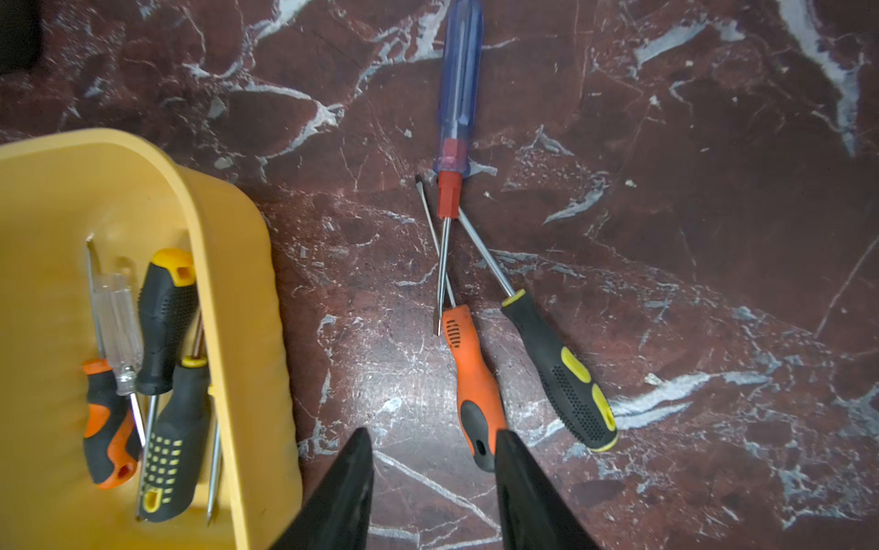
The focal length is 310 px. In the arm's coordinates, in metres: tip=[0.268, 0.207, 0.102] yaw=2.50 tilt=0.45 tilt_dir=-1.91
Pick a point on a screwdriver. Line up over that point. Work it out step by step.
Screwdriver: pixel (578, 402)
Where the gripper would land: (453, 366)
Gap right in the picture ≈ 0.062 m
Gap up in the picture ≈ -0.011 m
Picture right, in the arm's axes = (cos(yaw), sin(yaw)) = (cos(2.50), sin(2.50)) = (-0.801, 0.598)
Picture up, in the arm's axes = (-sin(yaw), cos(yaw)) = (-0.598, -0.801)
Move = gap right × picture right + gap up × picture up = 0.062 × (-0.801, 0.598) + (-0.011) × (-0.598, -0.801) = (-0.043, 0.046) m
New position = tip + move = (0.268, 0.207) + (-0.043, 0.046) = (0.225, 0.253) m
Distance to move = √((-0.043)² + 0.046²) = 0.063 m
Lined up already (within 0.02 m)? 0.063 ≥ 0.02, so no
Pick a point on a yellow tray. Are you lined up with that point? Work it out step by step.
Yellow tray: pixel (84, 182)
Where the gripper would land: (453, 366)
Gap right in the picture ≈ -0.208 m
Gap up in the picture ≈ 0.093 m
Picture right, in the arm's axes = (cos(yaw), sin(yaw)) = (cos(2.50), sin(2.50)) = (-0.801, 0.598)
Picture up, in the arm's axes = (-sin(yaw), cos(yaw)) = (-0.598, -0.801)
Move = gap right × picture right + gap up × picture up = -0.208 × (-0.801, 0.598) + 0.093 × (-0.598, -0.801) = (0.111, -0.199) m
New position = tip + move = (0.268, 0.207) + (0.111, -0.199) = (0.379, 0.008) m
Distance to move = √(0.111² + (-0.199)²) = 0.228 m
Lined up (within 0.02 m)? 0.228 ≥ 0.02, so no
